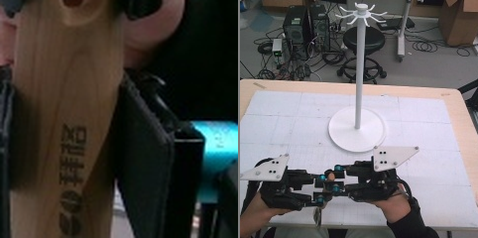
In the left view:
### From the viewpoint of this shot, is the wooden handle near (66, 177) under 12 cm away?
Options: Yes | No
Yes

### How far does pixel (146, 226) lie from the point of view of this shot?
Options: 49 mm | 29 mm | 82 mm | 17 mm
82 mm

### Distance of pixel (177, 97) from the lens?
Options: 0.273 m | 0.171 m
0.273 m

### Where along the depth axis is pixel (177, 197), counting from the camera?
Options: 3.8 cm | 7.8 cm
7.8 cm

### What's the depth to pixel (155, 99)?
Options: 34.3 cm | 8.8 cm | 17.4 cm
8.8 cm

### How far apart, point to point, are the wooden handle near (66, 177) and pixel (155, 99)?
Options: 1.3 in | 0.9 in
0.9 in

